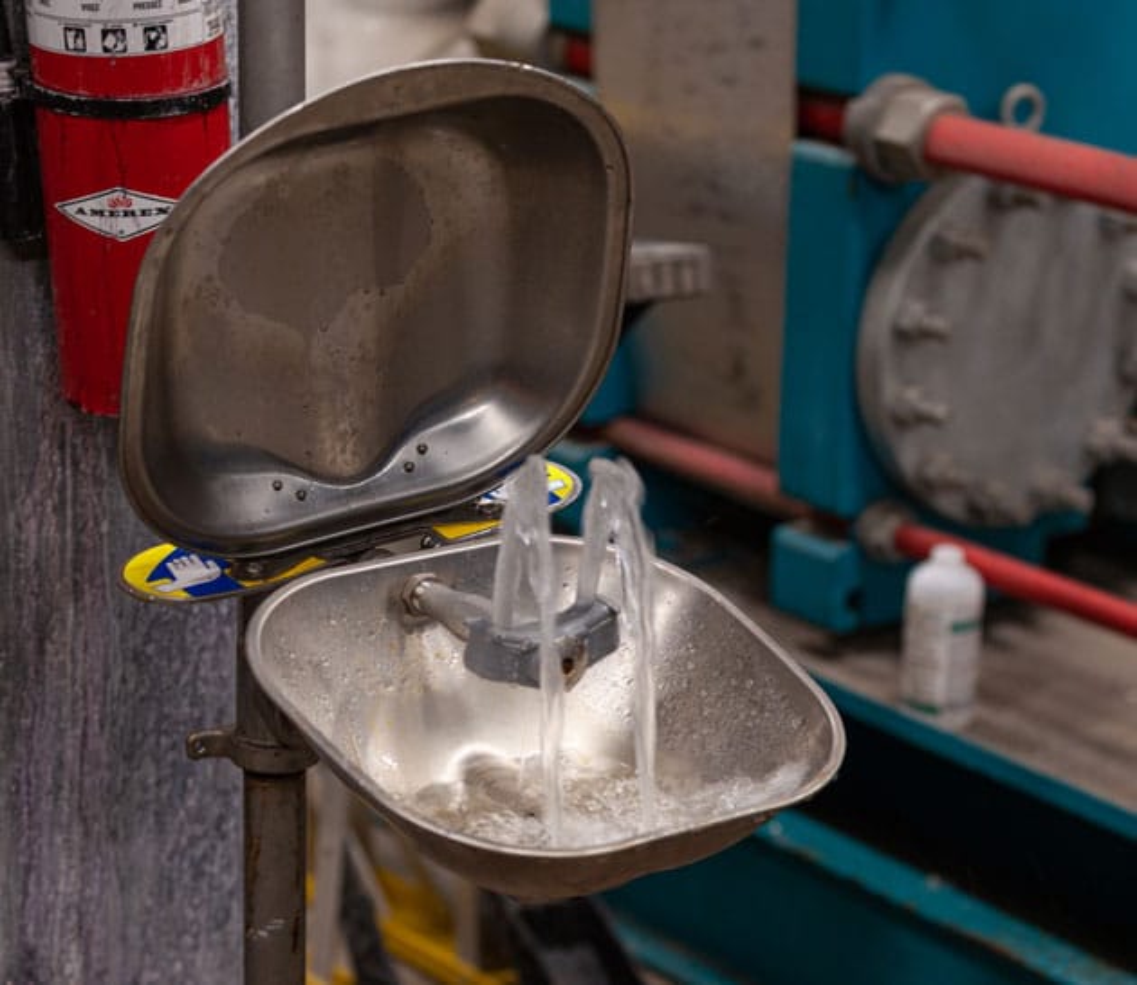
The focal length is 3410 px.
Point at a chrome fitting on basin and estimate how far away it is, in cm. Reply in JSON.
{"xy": [515, 641], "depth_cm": 206.7}
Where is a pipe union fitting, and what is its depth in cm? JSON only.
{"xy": [896, 127], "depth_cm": 306.1}
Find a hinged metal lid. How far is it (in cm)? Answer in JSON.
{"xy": [374, 307], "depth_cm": 218.4}
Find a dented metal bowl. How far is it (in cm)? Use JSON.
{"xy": [491, 727], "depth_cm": 219.7}
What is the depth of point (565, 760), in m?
2.174
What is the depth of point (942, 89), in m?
3.182
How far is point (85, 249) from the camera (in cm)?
217.7
